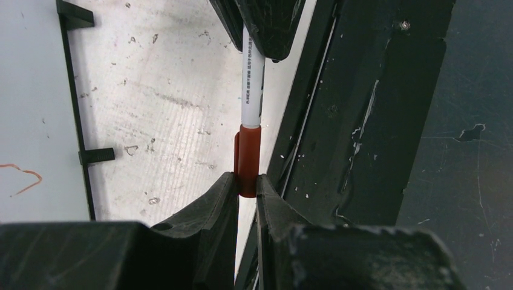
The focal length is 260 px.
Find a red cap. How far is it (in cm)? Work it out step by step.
Location: (248, 137)
Edges: (234, 160), (259, 162)
Span in pixels = sqrt((259 - 234)^2 + (162 - 160)^2) = 25 px
Actual span ≈ 1.4 cm
Distance from the camera = focal length * actual span / span in pixels = 260 * 1.4 / 25 = 14.6 cm
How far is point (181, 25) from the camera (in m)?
0.28
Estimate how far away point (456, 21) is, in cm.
30.3
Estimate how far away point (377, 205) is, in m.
0.30
